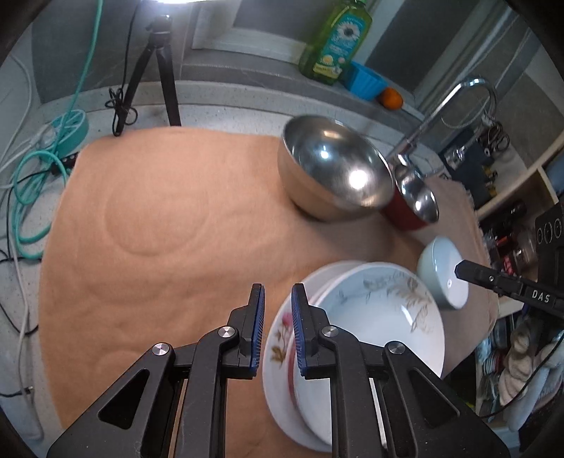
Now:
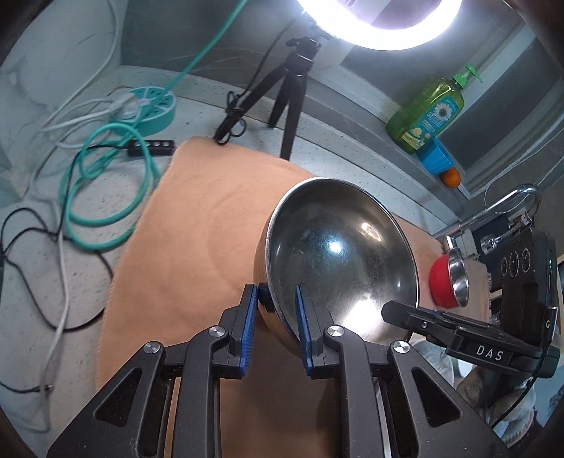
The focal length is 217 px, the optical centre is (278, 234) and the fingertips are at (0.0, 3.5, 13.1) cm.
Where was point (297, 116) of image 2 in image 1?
[172, 85]
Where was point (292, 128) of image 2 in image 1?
[171, 97]
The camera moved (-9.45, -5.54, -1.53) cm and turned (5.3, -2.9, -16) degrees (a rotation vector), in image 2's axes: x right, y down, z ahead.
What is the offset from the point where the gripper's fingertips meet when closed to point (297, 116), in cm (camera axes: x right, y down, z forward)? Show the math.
Match in image 1: (172, 85)
Lens distortion: too large to triangulate
Depth ≈ 24.3 cm
Right of the camera ≈ 2.5 cm
Down from the camera ≈ -14.9 cm
From the fingertips = (right, down, depth) − fingertips = (2.5, -14.9, 24.3) − (0.0, 3.5, 13.1) = (2.5, -18.4, 11.2) cm
Between the fingers? no
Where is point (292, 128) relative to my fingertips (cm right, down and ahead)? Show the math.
Match in image 1: (171, 97)
Lens distortion: too large to triangulate
Depth ≈ 25.3 cm
Right of the camera ≈ 1.8 cm
Down from the camera ≈ -13.6 cm
From the fingertips = (right, down, depth) − fingertips = (1.8, -13.6, 25.3) − (0.0, 3.5, 13.1) = (1.8, -17.1, 12.2) cm
Between the fingers? no
